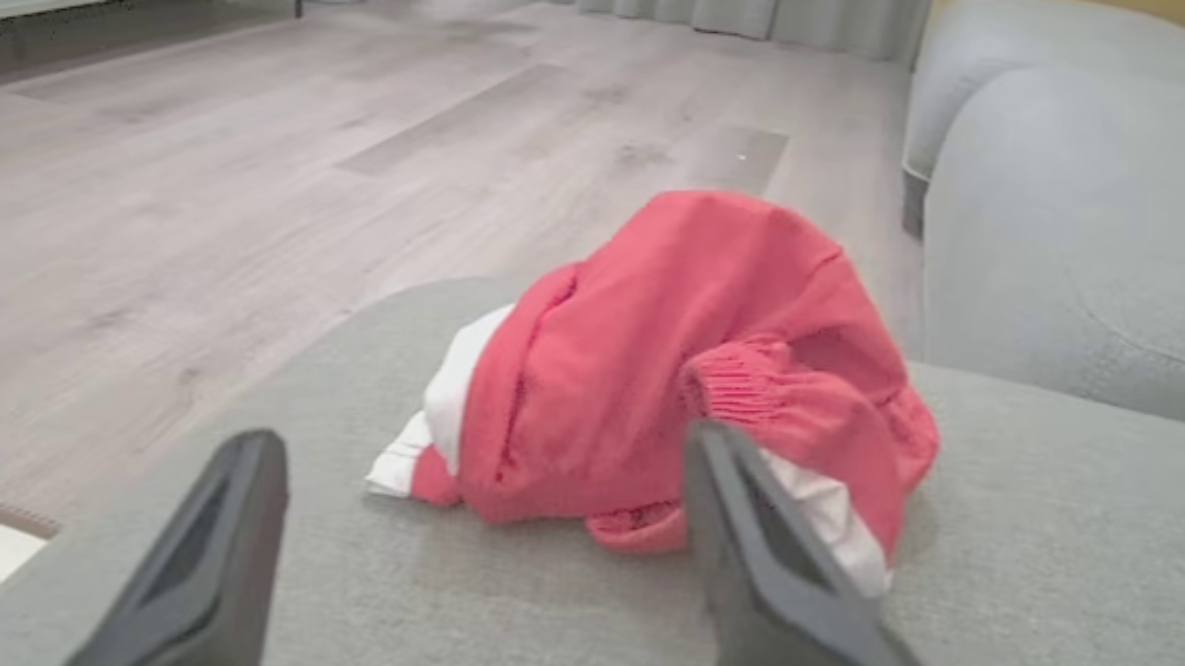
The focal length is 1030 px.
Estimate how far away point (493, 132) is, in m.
2.177
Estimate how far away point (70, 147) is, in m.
1.805
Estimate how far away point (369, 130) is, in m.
2.105
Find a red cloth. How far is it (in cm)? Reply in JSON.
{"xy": [704, 321], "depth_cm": 31.8}
